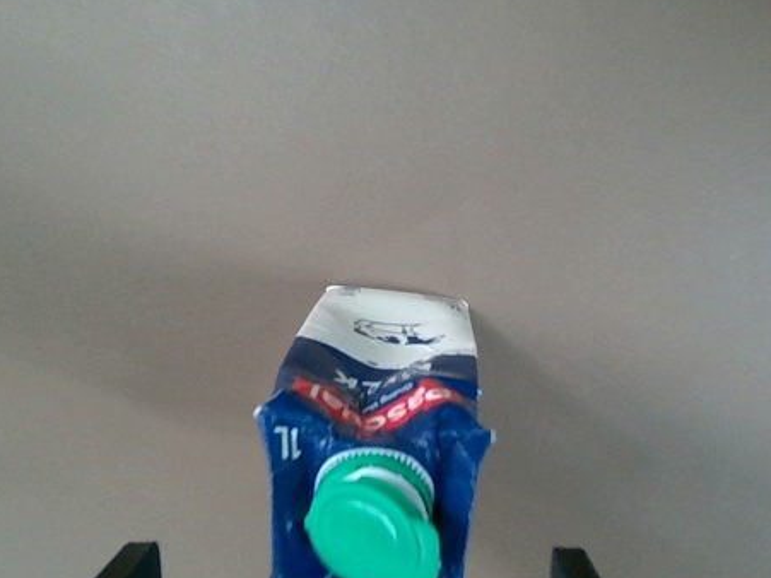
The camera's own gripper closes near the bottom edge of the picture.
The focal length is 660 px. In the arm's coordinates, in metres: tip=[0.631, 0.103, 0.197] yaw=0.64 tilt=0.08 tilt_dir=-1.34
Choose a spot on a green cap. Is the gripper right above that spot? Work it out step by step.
Green cap: pixel (373, 534)
Where the gripper would land: (363, 556)
Error right in the image ≈ 0.003 m
Error up in the image ≈ 0.005 m
Image right, in the arm's axes = (cos(yaw), sin(yaw)) = (cos(0.64), sin(0.64)) = (0.802, 0.597)
Image up, in the arm's axes = (-sin(yaw), cos(yaw)) = (-0.597, 0.802)
Move = error right × image right + error up × image up = 0.003 × (0.802, 0.597) + 0.005 × (-0.597, 0.802) = (-0.001, 0.006) m
Target = tip + move = (0.631, 0.103) + (-0.001, 0.006) = (0.630, 0.109) m
Distance to move = √((-0.001)² + 0.006²) = 0.006 m
Lined up (within 0.02 m)? 0.006 < 0.02, so yes
